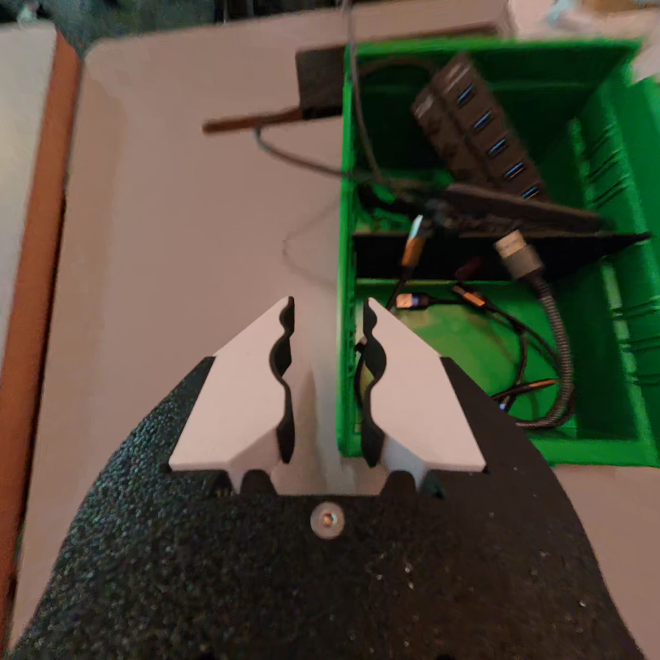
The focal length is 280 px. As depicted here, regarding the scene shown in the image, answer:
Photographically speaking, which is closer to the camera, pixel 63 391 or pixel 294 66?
pixel 63 391

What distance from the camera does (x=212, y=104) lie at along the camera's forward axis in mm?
334

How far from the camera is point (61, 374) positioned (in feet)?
0.857

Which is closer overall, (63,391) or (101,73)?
(63,391)

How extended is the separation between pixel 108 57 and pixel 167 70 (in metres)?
0.087

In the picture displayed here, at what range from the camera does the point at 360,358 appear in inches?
9.53

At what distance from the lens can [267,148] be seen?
26.7 centimetres

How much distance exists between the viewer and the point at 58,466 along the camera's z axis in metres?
0.242

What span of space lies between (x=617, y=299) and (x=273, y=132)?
363 mm

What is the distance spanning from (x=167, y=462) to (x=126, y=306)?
27.5cm

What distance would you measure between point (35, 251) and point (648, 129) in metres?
0.522

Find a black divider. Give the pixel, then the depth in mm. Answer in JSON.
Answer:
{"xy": [464, 253], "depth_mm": 211}

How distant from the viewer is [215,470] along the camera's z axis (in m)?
0.062

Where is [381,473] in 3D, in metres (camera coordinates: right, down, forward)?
(0.043, 0.119, 0.230)

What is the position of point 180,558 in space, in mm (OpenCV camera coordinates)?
(-24, 37, 45)

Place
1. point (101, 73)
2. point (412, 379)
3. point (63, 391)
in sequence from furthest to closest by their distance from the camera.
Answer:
point (101, 73), point (63, 391), point (412, 379)

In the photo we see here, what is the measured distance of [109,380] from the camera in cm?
25.8

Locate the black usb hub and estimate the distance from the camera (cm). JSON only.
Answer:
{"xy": [478, 128], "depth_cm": 21.0}

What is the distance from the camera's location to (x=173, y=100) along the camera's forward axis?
33.8cm
